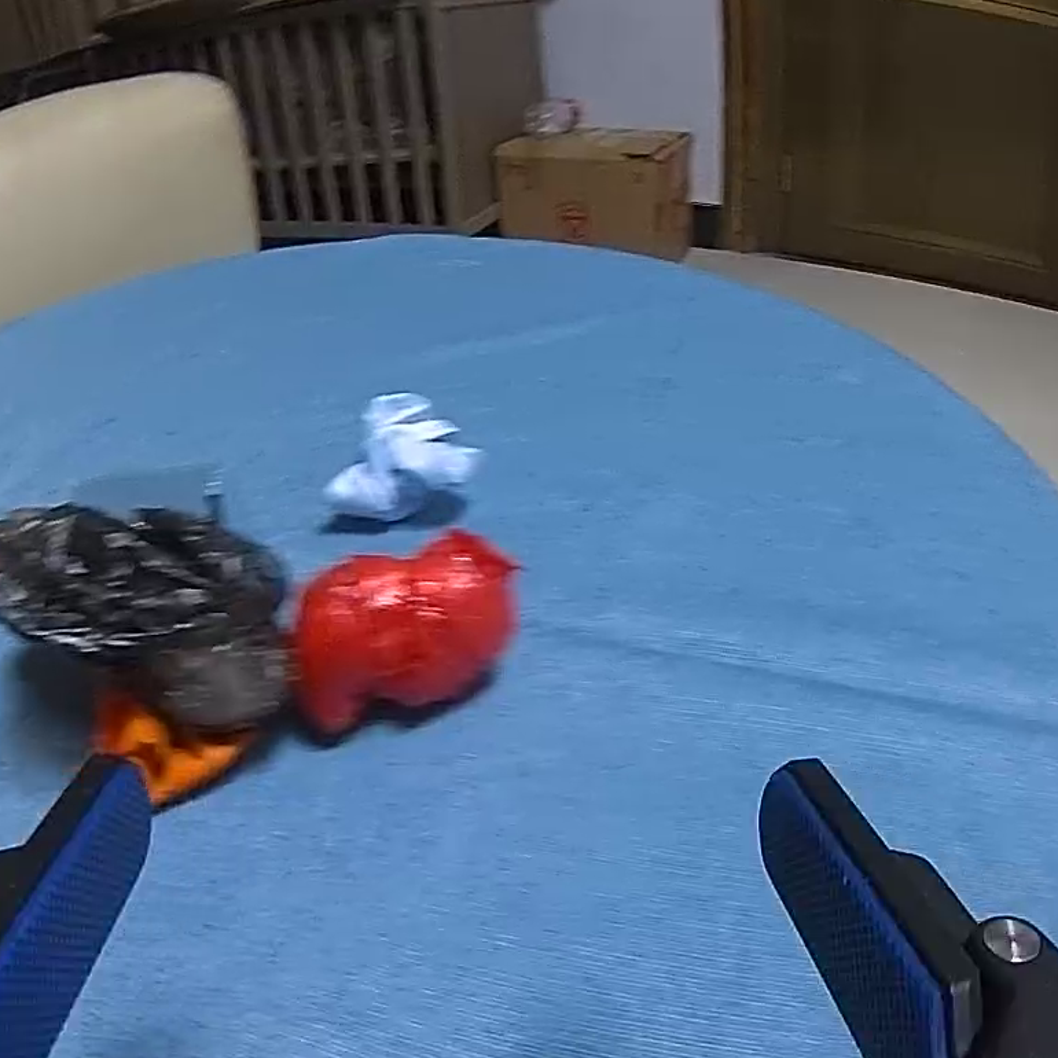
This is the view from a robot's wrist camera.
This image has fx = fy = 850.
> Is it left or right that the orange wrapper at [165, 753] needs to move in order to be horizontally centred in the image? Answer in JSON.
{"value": "right"}
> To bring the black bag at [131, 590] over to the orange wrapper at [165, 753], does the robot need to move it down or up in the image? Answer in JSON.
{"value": "down"}
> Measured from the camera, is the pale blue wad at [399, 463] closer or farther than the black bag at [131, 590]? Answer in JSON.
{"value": "farther"}
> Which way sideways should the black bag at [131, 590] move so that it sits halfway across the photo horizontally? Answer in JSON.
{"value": "right"}
